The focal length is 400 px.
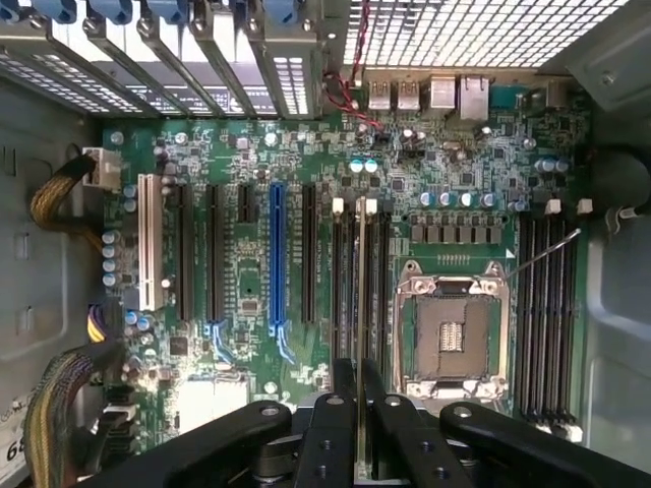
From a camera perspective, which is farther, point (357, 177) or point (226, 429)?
point (357, 177)

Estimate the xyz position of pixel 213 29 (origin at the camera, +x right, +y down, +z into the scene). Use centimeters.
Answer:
(-4.2, -8.3, 15.1)

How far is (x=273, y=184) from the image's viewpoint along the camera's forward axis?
253 mm

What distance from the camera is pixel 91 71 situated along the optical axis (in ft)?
0.598

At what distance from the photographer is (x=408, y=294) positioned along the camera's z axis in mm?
266

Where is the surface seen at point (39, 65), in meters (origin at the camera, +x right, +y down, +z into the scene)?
(-0.126, -0.081, 0.174)

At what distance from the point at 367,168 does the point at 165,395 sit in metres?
0.203

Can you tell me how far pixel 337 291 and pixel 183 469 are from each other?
0.630ft

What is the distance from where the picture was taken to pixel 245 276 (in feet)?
0.873

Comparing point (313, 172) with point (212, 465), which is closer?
point (212, 465)

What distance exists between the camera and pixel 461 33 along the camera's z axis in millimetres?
181

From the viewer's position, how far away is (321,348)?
268 mm

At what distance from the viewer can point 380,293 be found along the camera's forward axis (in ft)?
0.867

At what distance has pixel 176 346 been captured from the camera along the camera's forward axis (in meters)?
0.267

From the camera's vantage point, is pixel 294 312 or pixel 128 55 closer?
pixel 128 55

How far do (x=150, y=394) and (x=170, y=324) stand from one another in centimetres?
5.0

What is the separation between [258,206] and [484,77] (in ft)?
0.516
